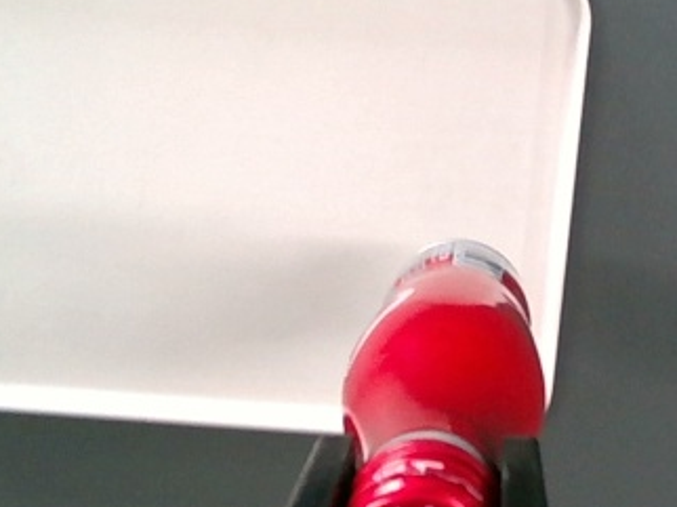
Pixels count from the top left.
farther item, the bottle seen at <442, 371> vs pixel <444, 306> - Pixel <444, 306>
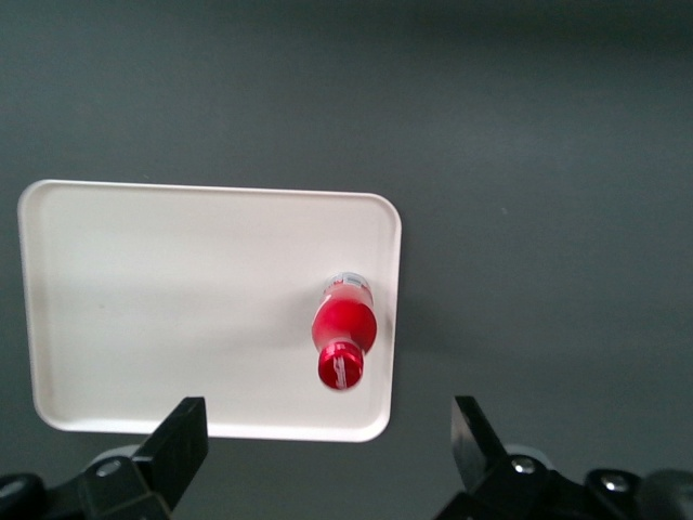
farther item, the tray seen at <162, 294> vs the bottle seen at <344, 332> - The tray
